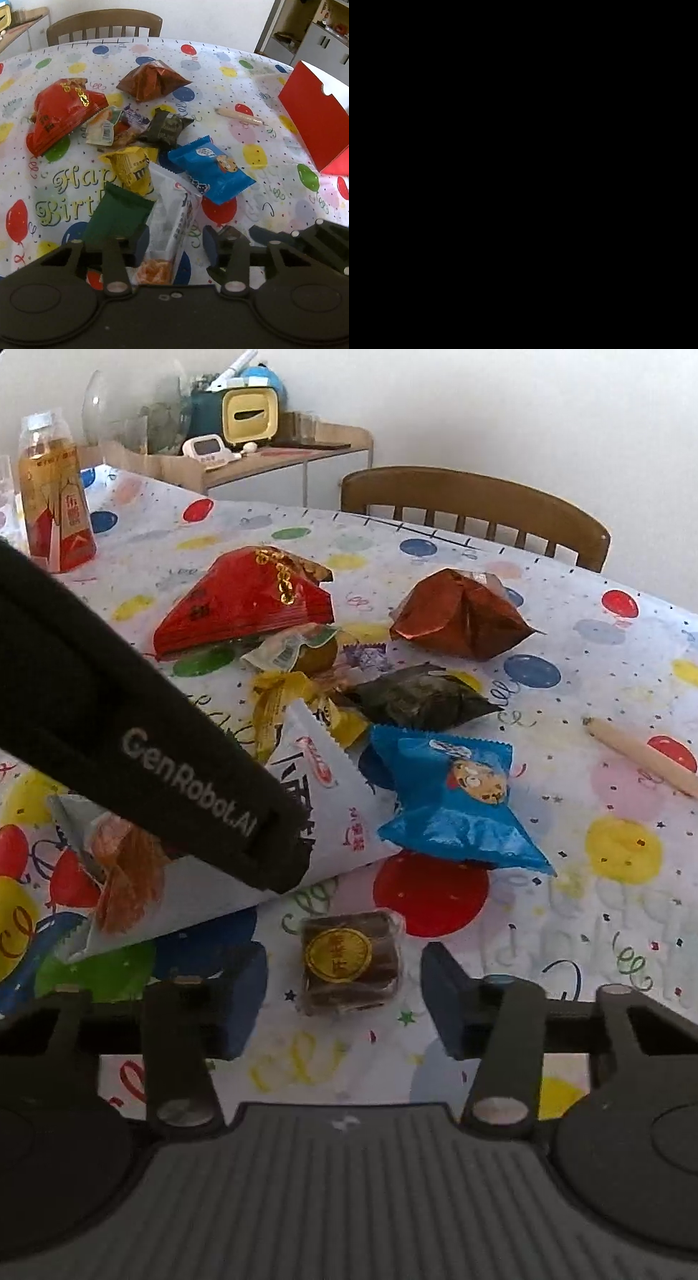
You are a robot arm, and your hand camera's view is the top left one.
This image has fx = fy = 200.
distance from camera to the blue cookie packet @ 208,169? [inches] Return JSON. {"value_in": 7.9}
What distance is the open red box @ 323,129 from the camera at? [inches] Return JSON. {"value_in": 10.3}
What distance separates the brown foil bag @ 154,80 from the camera? [inches] Return JSON. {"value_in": 10.2}
I need the depth offset of the dark wrapped snack @ 168,129 relative to the long white packet @ 173,215, please. [inches] Return JSON. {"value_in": 3.0}
